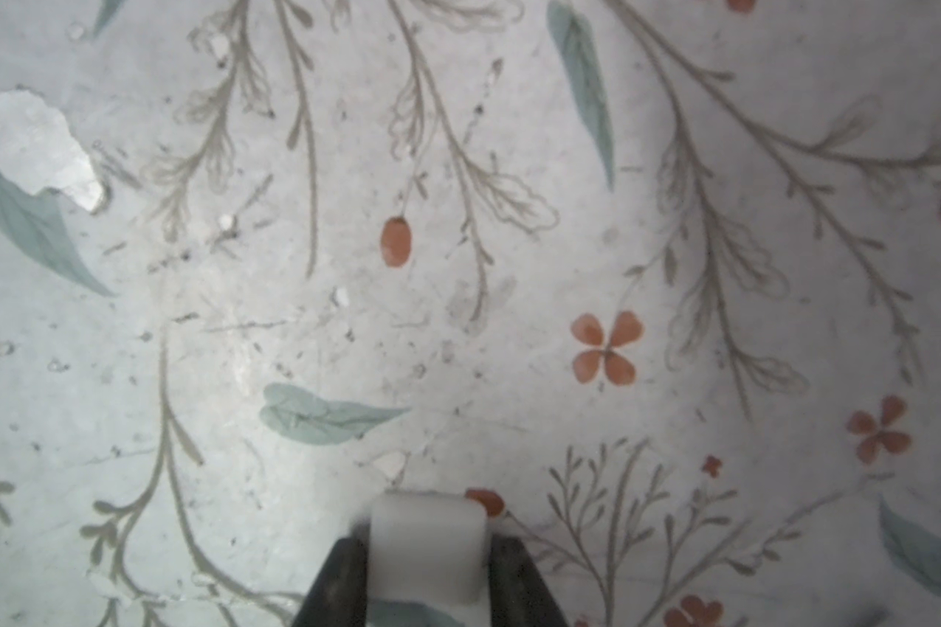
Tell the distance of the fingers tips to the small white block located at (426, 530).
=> 0.9 centimeters.
